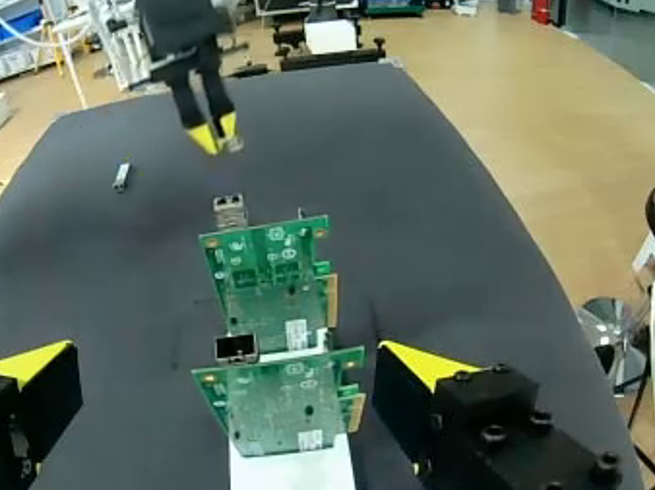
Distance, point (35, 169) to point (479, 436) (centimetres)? Roughly 68.3 cm.
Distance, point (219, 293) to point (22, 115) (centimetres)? Roughly 349.2 cm.
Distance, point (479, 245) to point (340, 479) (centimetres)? Roughly 24.9 cm.
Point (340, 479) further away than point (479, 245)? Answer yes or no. no
